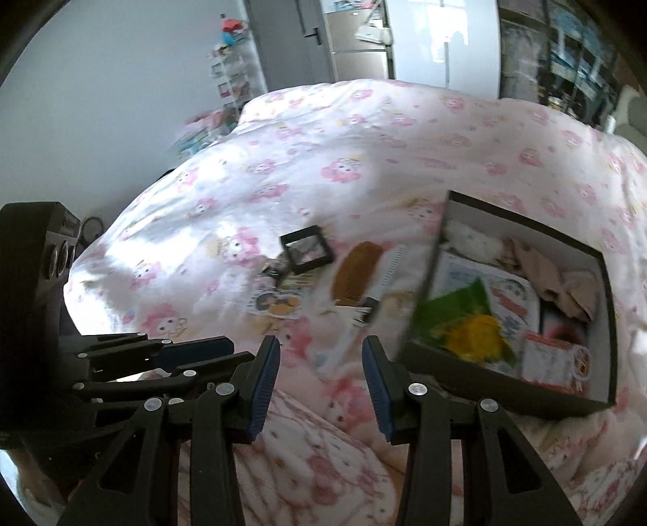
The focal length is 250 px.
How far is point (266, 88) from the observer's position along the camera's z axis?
6.763 ft

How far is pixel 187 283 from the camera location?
1.307ft

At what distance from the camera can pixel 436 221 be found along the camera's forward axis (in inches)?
15.73

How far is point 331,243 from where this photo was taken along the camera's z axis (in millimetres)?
413

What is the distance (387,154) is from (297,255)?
13.90 inches

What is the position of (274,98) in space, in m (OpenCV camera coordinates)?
(-0.198, -0.756, 0.870)

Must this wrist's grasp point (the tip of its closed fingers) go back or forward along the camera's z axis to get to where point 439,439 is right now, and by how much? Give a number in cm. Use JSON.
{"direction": "back", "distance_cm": 7.6}

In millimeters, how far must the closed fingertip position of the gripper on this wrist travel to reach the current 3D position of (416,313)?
196

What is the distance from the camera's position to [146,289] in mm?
397

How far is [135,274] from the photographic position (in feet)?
1.391

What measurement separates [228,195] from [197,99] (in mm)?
1882

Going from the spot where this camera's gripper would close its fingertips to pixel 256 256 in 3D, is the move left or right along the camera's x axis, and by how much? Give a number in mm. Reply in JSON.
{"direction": "left", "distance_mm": 113}

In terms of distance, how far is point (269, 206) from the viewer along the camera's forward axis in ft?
1.592

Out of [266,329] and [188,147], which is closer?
[266,329]

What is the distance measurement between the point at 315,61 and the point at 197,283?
2.318m

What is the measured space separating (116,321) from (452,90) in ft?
3.866

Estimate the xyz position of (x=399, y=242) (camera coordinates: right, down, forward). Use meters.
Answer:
(0.129, -0.049, 0.389)

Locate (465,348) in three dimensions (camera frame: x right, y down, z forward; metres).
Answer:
(0.170, 0.088, 0.245)

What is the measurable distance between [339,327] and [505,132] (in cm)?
78.0

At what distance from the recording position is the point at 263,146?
0.637m

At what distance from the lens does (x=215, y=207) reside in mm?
508

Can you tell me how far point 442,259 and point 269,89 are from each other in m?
2.705

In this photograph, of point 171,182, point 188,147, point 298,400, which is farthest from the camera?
point 188,147

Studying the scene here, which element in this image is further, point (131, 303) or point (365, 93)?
point (365, 93)

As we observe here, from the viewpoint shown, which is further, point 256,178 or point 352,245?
point 256,178

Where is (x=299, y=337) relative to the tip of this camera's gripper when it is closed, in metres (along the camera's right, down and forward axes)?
(-0.029, 0.049, 0.193)

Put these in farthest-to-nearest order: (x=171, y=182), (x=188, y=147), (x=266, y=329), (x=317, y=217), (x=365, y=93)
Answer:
(x=188, y=147) > (x=365, y=93) > (x=171, y=182) > (x=317, y=217) > (x=266, y=329)
